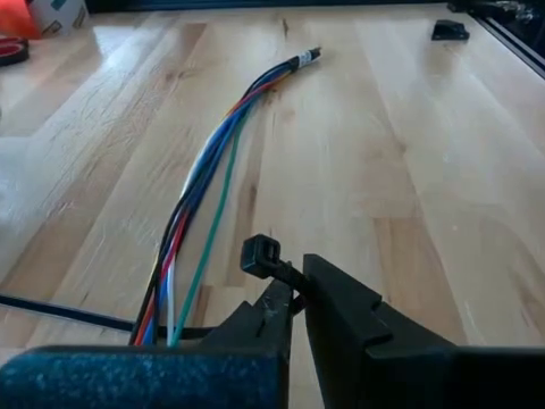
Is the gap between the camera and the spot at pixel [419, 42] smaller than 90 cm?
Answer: yes
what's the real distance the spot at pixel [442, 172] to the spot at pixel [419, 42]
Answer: 229 mm
